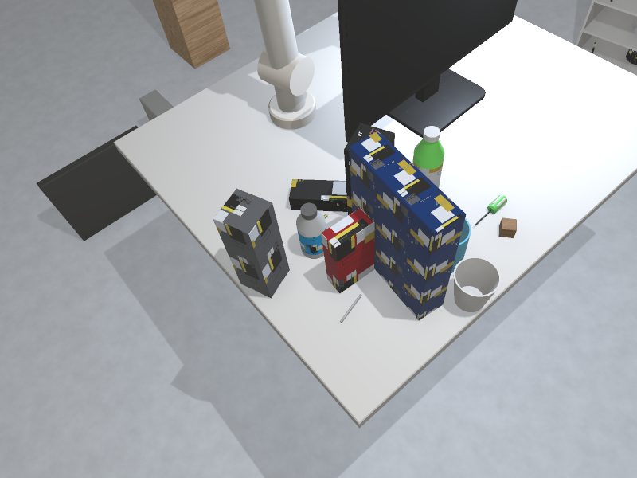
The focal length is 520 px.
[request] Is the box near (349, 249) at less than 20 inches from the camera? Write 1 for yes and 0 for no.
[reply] 0
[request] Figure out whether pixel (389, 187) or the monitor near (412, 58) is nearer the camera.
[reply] Pixel (389, 187).
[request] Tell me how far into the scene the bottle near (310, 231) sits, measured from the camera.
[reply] Around 37.7 inches.
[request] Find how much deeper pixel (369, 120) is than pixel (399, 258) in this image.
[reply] Around 9.5 inches.
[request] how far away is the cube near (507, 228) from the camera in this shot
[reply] Around 39.5 inches.
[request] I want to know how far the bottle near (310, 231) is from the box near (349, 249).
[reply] Around 4.1 inches.
